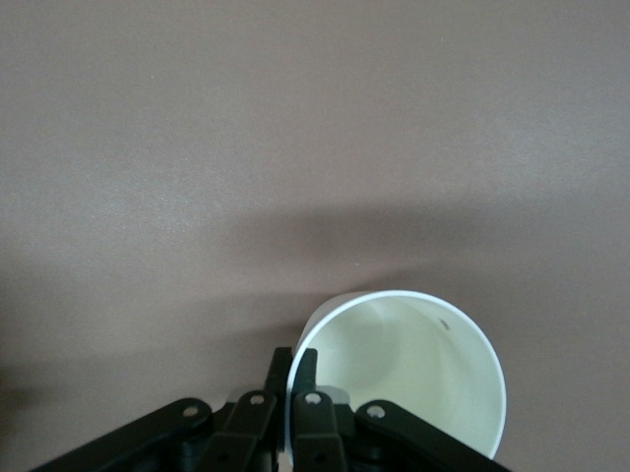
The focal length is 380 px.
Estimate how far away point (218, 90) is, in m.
0.209
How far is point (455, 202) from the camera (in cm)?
22.4
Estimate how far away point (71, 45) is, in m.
0.202
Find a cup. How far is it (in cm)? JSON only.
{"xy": [404, 348], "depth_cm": 19.9}
